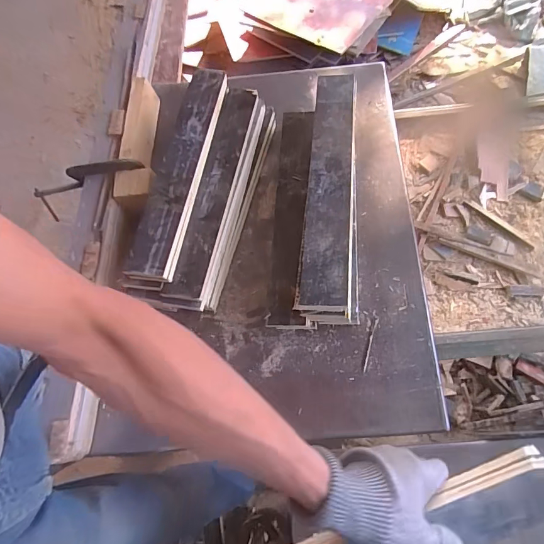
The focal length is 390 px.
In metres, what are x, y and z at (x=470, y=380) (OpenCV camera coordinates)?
(0.538, 0.288, 1.017)

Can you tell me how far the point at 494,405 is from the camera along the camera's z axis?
96.4 centimetres

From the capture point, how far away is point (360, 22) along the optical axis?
1359 mm

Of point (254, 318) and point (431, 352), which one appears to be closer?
point (431, 352)

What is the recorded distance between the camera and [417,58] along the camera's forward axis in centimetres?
160.5

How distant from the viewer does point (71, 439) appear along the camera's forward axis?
600 mm

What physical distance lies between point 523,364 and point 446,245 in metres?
0.526

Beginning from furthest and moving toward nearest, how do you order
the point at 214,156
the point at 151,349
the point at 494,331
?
1. the point at 214,156
2. the point at 494,331
3. the point at 151,349

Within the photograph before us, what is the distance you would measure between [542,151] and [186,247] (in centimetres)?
72.7

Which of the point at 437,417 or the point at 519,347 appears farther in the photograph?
the point at 519,347

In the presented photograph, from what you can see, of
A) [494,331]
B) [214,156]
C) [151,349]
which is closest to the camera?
[151,349]

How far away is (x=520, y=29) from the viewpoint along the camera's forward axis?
1.548 meters

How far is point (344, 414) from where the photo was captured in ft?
1.863

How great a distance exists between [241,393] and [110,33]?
235.8cm

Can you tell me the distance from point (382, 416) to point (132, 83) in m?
0.770

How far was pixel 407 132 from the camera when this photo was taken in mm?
816

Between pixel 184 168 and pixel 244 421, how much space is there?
45.1 centimetres

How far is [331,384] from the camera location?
1.959ft

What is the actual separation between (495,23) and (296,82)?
143.7 centimetres

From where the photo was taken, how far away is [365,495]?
1.143 ft

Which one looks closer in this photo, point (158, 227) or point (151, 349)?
point (151, 349)

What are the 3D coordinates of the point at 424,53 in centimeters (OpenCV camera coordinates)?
(68.2, -97.7, 161.1)

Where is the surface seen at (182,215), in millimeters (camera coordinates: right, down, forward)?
(-132, -90, 627)
